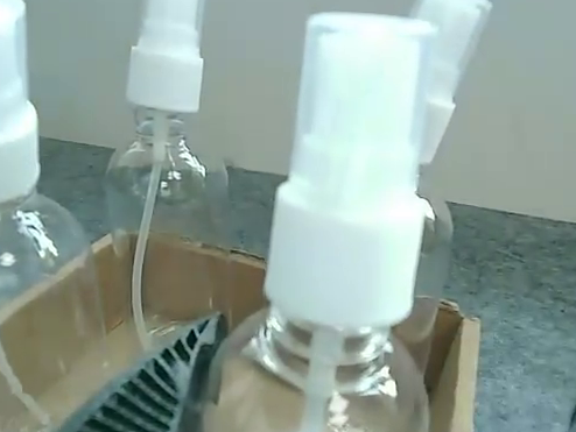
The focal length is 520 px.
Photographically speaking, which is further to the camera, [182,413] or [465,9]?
[465,9]

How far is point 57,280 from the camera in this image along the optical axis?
0.139 meters

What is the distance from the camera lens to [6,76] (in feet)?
0.328

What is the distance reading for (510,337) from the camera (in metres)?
0.240

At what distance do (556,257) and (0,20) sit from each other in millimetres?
297

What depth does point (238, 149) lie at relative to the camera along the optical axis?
39.4cm

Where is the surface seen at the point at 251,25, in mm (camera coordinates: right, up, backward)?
(-25, 128, -354)

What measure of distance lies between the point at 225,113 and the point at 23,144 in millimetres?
281

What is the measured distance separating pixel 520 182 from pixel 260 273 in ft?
0.700

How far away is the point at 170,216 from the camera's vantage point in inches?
6.92

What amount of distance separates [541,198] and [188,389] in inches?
12.32

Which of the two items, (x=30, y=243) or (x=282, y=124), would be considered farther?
(x=282, y=124)

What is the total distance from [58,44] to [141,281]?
291 mm

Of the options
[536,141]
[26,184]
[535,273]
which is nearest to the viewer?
[26,184]

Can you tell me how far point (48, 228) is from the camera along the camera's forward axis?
0.128 metres

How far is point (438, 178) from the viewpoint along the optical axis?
0.360 m

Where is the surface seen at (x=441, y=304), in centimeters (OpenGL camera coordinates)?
(5.5, -3.2, -18.9)

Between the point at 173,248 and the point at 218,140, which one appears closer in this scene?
the point at 173,248

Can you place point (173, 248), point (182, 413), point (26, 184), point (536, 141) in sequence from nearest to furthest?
1. point (182, 413)
2. point (26, 184)
3. point (173, 248)
4. point (536, 141)

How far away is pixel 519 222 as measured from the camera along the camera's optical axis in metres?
0.337

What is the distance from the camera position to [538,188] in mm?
343

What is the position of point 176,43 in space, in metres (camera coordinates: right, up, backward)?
(-0.033, 0.051, -0.155)

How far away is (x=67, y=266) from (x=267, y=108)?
0.845 ft
